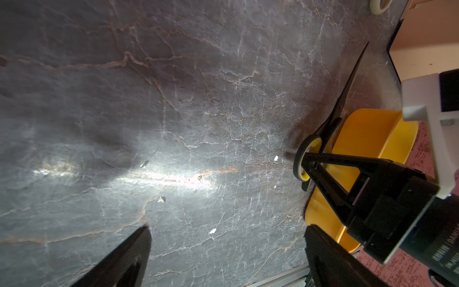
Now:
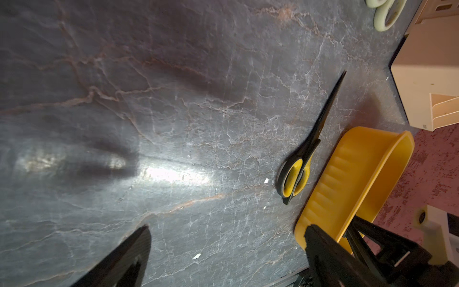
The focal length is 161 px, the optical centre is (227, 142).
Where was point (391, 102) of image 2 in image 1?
[393, 87]
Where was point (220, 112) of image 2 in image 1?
[233, 84]
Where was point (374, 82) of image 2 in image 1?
[374, 65]
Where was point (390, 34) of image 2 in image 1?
[386, 19]
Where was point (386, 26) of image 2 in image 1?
[382, 9]
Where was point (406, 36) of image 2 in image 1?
[401, 21]
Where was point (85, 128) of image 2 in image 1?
[119, 89]
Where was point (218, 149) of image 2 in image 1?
[231, 121]
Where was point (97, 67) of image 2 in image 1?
[131, 34]
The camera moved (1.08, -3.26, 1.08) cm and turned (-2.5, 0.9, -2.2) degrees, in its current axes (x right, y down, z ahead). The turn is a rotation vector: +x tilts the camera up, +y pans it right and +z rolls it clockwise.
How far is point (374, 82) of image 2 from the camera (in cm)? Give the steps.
Same point in image 1: (374, 65)
Lens distortion: small, but non-square pixels can throw off triangulation
Depth ~ 26.2 cm
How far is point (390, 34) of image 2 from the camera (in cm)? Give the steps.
Same point in image 1: (386, 19)
Lens distortion: small, but non-square pixels can throw off triangulation
Depth ~ 23.4 cm
